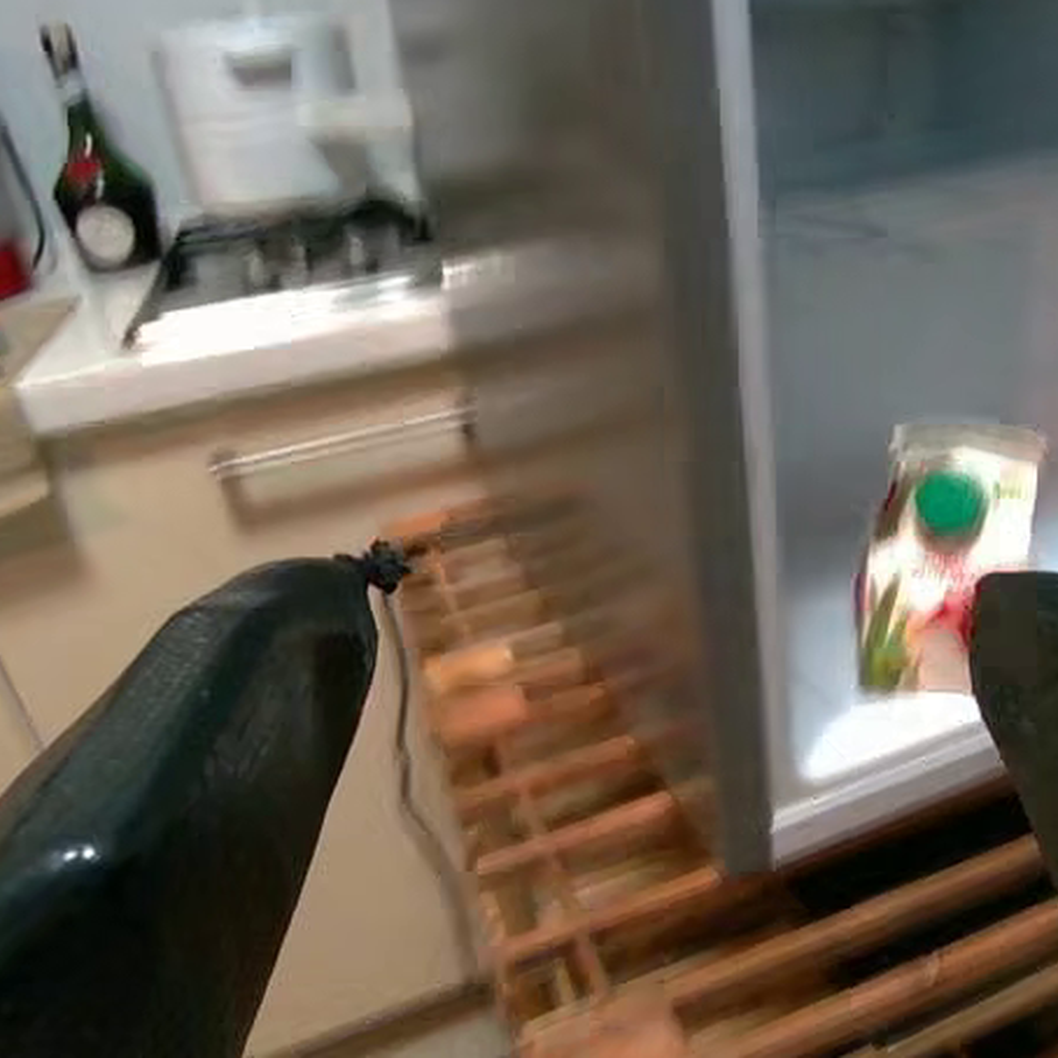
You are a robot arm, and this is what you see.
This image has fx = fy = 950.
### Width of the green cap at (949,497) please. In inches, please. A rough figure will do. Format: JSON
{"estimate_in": 1}

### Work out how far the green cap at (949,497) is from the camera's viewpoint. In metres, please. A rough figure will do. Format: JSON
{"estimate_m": 0.39}

